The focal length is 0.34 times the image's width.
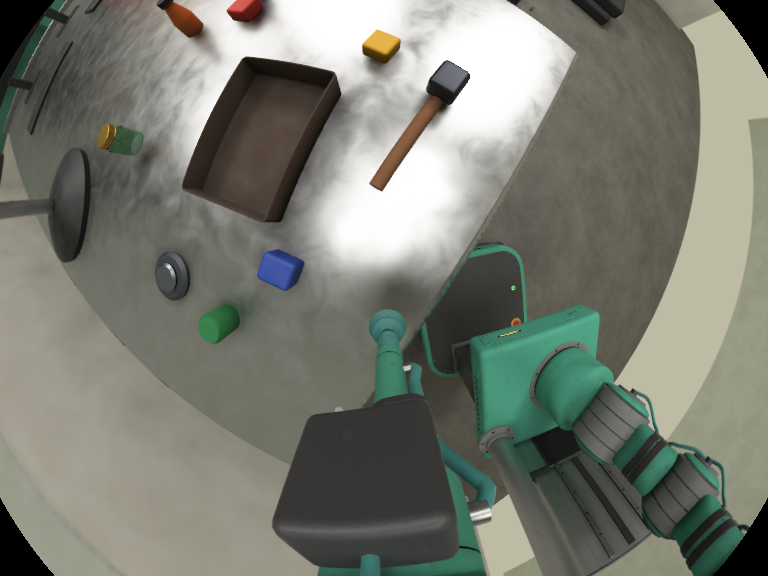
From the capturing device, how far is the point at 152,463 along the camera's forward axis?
0.72m

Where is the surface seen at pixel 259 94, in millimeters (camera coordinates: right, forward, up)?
(-194, 302, 302)

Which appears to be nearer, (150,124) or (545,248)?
(150,124)

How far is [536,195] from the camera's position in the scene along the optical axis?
119.6cm

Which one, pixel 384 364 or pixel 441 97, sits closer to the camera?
pixel 384 364

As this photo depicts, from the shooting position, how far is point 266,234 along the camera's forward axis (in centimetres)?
35.9

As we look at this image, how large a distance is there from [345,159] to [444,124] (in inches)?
6.06

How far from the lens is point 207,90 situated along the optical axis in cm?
29.6

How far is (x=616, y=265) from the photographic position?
128.6 cm

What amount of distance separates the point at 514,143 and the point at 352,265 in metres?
0.32

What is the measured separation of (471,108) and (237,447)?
5.817ft

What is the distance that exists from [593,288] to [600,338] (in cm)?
41.0

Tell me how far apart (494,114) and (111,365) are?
6.753 feet

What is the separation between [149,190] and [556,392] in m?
0.85

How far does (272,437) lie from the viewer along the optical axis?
447 mm

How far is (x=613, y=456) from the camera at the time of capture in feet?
0.78

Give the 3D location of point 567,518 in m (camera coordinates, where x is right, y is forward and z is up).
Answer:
(0.348, 0.272, -0.437)

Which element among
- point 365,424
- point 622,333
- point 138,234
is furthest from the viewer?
point 622,333

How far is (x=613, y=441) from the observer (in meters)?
0.24

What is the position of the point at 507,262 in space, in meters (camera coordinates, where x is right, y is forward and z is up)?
(0.514, 1.013, 0.106)

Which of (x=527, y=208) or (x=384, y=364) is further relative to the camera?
(x=527, y=208)

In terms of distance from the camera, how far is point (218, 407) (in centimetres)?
43.2

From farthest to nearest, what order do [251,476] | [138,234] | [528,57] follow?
[251,476] > [138,234] > [528,57]
